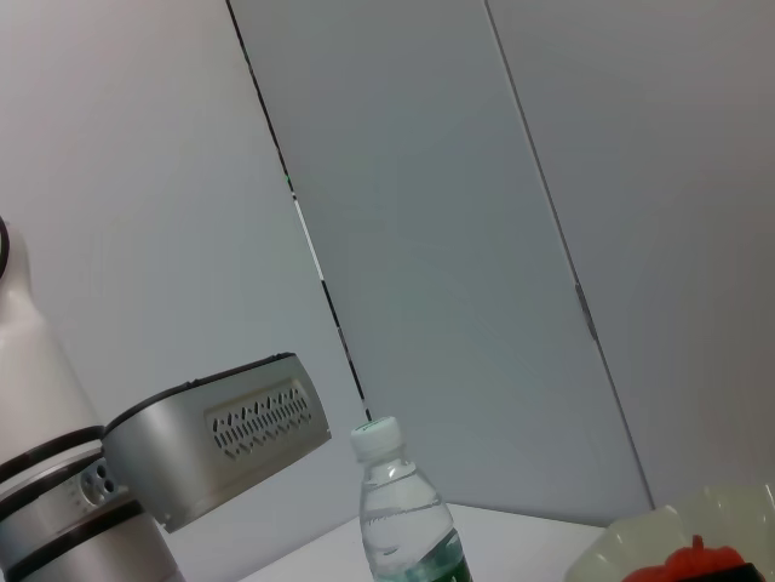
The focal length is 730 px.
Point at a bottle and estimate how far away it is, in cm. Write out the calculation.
Pixel: (406, 523)
Endpoints: (360, 520), (438, 495)
Apparent size = √((438 - 360)² + (520 - 495)²) = 82 px
Actual size ≈ 5.2 cm
Distance = focal length × actual size / apparent size = 730 × 5.2 / 82 = 46.3 cm
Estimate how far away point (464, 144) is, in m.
0.644
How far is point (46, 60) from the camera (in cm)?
80.2
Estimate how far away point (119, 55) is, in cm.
83.8
